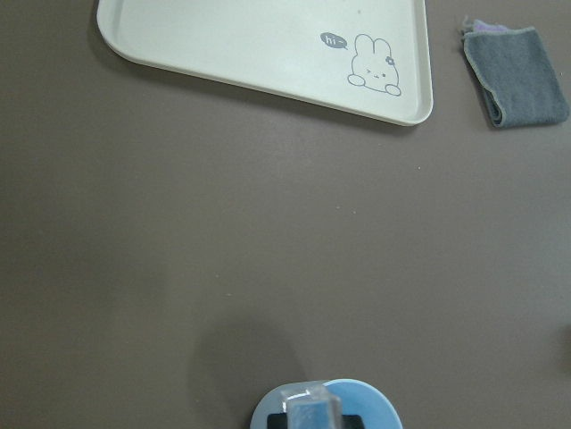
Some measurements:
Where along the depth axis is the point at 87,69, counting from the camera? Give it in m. 0.309 metres or so.
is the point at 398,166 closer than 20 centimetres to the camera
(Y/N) N
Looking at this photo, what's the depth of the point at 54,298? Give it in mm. It's 262 millimetres away.
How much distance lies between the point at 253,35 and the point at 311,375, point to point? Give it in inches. Close to 11.4 inches.
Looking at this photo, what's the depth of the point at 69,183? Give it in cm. It's roughly 28.3 centimetres from the lens.
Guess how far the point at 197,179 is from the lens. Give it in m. 0.316 metres from the camera.
